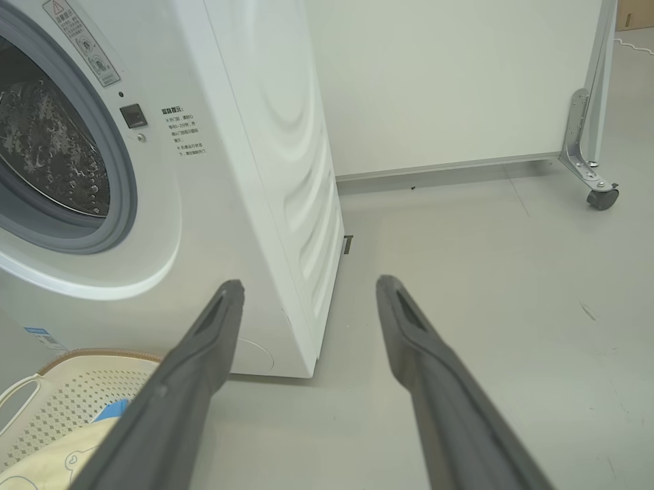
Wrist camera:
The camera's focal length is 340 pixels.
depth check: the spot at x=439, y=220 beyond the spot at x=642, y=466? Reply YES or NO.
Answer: YES
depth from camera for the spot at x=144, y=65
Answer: The distance between the lens and the spot at x=144, y=65 is 28.5 cm.
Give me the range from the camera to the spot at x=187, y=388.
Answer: The camera sees the spot at x=187, y=388 at a depth of 7.3 cm.
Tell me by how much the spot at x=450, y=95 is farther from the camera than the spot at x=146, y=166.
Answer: Depth-wise, the spot at x=450, y=95 exceeds the spot at x=146, y=166 by 49.8 cm.
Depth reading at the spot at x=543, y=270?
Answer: The camera's distance to the spot at x=543, y=270 comes out to 70.0 cm.
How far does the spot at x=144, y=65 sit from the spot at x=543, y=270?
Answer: Going straight from the spot at x=543, y=270 to the spot at x=144, y=65 covers 75.5 cm.
